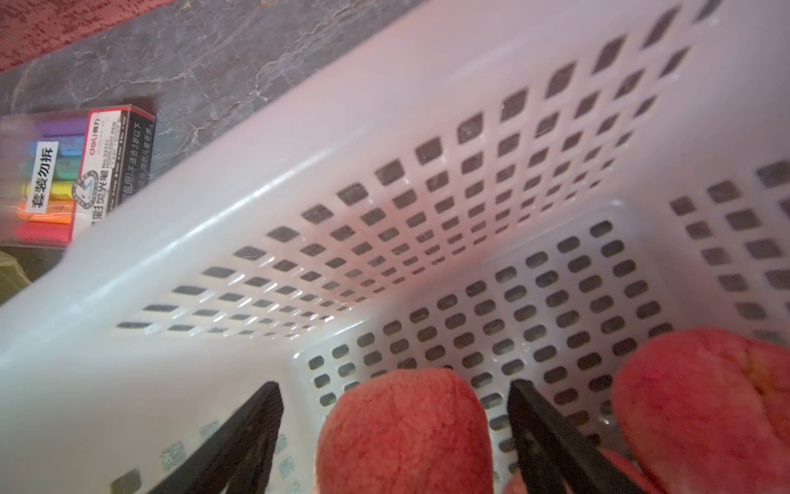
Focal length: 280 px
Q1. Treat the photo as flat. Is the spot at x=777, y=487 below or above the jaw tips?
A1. below

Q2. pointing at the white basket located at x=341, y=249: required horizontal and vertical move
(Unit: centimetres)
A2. 1.7 to the left; 4.5 up

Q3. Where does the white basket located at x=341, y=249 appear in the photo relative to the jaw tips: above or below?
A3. above

